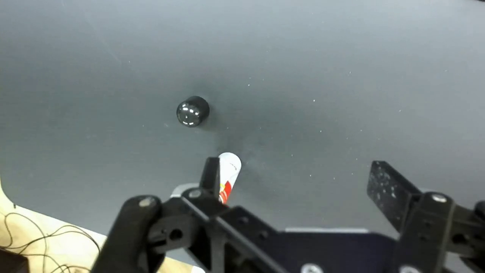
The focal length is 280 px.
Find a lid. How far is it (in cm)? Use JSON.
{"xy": [193, 111], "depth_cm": 50.4}
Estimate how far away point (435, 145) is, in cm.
49.3
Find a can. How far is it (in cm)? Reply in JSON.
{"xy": [230, 167], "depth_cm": 52.4}
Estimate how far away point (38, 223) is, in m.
2.137
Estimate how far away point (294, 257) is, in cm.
7.3
